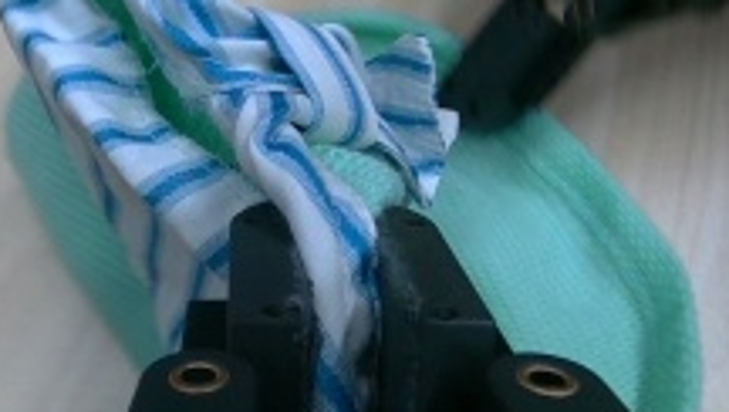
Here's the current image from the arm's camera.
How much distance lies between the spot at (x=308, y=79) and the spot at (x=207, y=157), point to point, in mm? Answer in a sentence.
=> The spot at (x=308, y=79) and the spot at (x=207, y=157) sit about 19mm from each other.
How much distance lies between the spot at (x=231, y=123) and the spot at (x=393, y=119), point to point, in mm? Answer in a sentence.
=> The spot at (x=231, y=123) and the spot at (x=393, y=119) sit about 39mm from each other.
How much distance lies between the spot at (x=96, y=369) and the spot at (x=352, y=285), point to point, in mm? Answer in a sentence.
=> The spot at (x=96, y=369) and the spot at (x=352, y=285) sit about 123mm from each other.
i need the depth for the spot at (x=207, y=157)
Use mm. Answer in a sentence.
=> Along the camera's viewing axis, the spot at (x=207, y=157) is 111mm out.
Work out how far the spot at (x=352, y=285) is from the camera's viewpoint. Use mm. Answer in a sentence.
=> The picture puts the spot at (x=352, y=285) at a depth of 93mm.
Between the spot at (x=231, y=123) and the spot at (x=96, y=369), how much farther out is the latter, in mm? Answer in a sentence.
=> The extra depth of the spot at (x=96, y=369) over the spot at (x=231, y=123) is 89mm.
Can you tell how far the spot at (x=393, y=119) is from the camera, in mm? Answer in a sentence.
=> The spot at (x=393, y=119) is at a depth of 130mm.
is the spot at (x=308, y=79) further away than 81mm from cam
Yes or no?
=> Yes.
